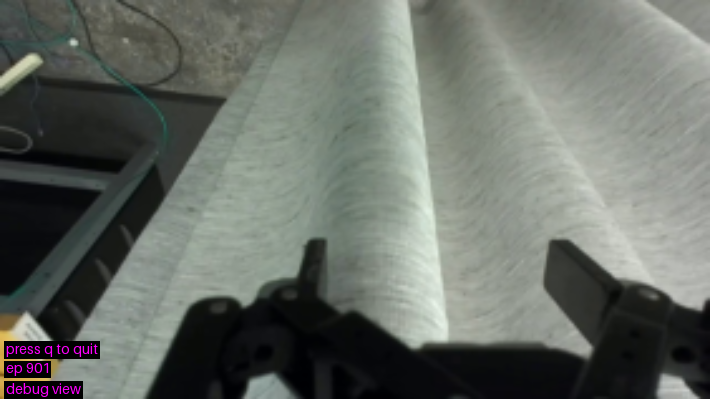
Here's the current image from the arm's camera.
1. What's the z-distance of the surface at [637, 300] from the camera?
The camera sees the surface at [637, 300] at a depth of 11.2 centimeters.
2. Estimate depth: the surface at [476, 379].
Relative to the camera, the surface at [476, 379] sits at a depth of 8.5 centimeters.
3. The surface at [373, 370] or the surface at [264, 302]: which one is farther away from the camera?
Between the surface at [373, 370] and the surface at [264, 302], the one lying at greater depth is the surface at [264, 302].
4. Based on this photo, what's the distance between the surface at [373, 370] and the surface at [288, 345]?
A straight line from the surface at [373, 370] to the surface at [288, 345] would be 4.2 centimeters long.
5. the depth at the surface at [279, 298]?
The camera is separated from the surface at [279, 298] by 11.3 centimeters.
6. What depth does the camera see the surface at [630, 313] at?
From the viewpoint of this photo, the surface at [630, 313] is 9.9 centimeters away.
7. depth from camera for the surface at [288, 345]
In this image, the depth of the surface at [288, 345] is roughly 11.5 centimeters.
